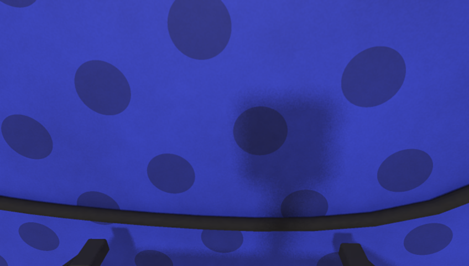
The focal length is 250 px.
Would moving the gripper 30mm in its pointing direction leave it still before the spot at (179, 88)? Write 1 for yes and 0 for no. 0
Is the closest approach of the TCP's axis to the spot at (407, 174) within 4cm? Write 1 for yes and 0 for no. 0
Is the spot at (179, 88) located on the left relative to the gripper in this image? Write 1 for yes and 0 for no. 1
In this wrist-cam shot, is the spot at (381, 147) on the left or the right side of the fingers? right
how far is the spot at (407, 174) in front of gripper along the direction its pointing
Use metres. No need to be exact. approximately 0.01m
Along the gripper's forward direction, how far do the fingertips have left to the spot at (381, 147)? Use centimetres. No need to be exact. approximately 1cm
